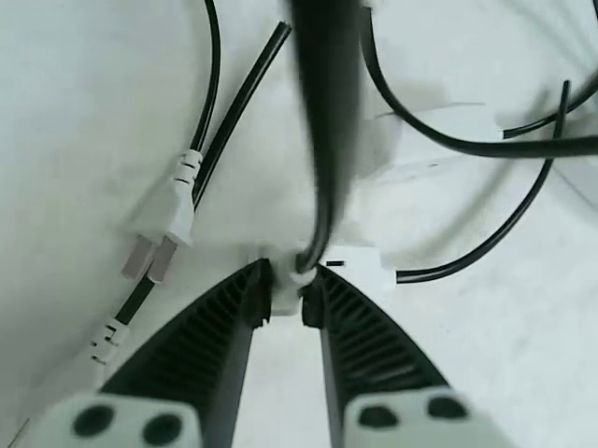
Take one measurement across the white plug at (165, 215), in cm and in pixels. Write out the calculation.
Real span ~ 4.4 cm
Edges: (152, 279), (177, 163)
Span in pixels = sqrt((177 - 152)**2 + (279 - 163)**2) = 119 px
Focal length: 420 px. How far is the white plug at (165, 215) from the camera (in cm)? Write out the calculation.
Distance = focal length * real span / span in pixels = 420 * 4.4 / 119 = 15.5 cm
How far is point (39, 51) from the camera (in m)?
0.16
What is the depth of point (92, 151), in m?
0.16
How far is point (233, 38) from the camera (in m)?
0.18
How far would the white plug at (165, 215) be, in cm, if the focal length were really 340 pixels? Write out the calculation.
Distance = focal length * real span / span in pixels = 340 * 4.4 / 119 = 12.6 cm
